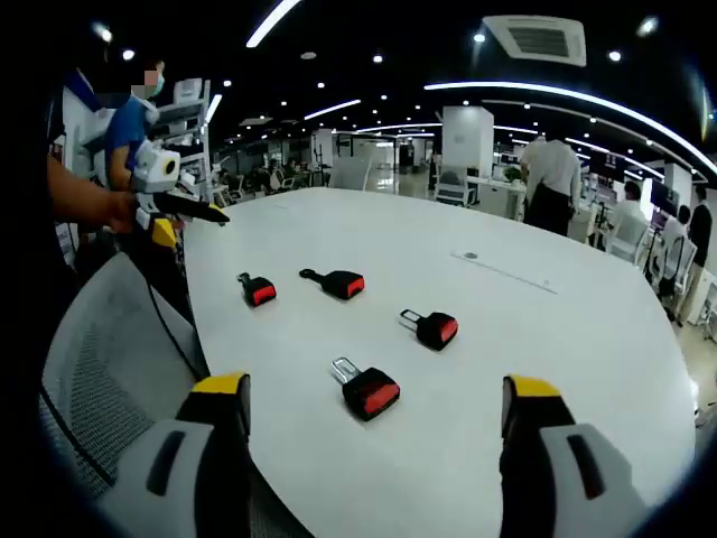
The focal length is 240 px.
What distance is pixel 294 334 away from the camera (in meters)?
0.34

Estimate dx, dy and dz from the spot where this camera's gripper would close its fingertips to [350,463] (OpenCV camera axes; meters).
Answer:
(-0.021, 0.118, 0.045)

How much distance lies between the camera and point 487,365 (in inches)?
10.59

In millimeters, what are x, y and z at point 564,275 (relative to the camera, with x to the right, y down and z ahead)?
(532, 3, 479)

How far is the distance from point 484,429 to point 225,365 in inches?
13.21

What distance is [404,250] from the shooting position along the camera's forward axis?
0.61 metres

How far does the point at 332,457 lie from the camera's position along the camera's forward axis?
0.576 feet

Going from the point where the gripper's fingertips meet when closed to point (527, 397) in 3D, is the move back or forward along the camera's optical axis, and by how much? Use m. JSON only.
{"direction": "back", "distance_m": 0.055}

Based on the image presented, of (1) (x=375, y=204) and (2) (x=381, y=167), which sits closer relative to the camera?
(1) (x=375, y=204)

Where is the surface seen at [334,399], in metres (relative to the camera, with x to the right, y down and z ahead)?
(-0.038, 0.142, 0.239)

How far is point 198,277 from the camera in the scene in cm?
50.3

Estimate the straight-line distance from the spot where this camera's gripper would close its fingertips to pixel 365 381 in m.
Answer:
0.12

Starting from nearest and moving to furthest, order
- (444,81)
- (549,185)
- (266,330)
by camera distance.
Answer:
(266,330)
(549,185)
(444,81)

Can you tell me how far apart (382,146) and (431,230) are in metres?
6.31

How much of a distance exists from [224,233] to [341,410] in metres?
0.88

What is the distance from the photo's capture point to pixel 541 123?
12.900ft

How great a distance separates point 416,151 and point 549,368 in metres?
6.72

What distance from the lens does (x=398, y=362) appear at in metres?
0.29

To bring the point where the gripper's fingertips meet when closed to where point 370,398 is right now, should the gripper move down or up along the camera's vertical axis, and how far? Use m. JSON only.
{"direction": "down", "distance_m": 0.061}

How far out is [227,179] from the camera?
4941mm

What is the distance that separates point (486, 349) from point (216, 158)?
299.78 inches

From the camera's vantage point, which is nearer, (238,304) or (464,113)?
(238,304)

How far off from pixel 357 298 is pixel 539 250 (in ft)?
2.07

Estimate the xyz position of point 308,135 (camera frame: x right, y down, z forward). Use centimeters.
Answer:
(-182.9, -429.5, 623.3)

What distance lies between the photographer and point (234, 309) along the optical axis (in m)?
0.39

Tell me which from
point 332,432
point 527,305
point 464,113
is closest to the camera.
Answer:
point 332,432

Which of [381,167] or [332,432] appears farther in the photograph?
[381,167]
